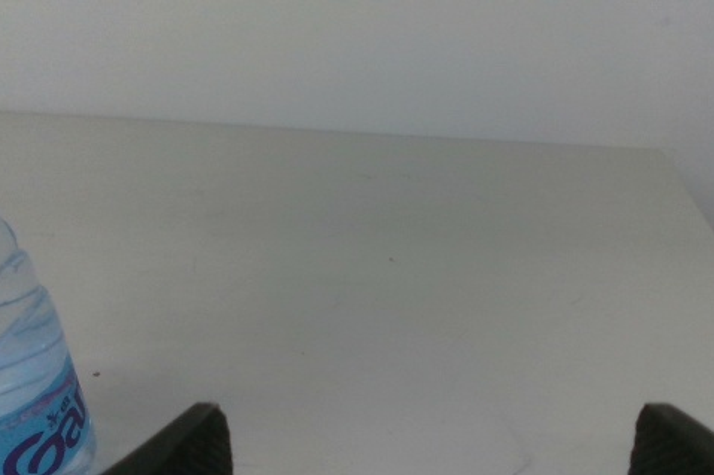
how much to nudge the hand left or right for the bottle
13.9 centimeters left
how far ahead of the gripper tips is the bottle along its axis
around 9.5 centimeters
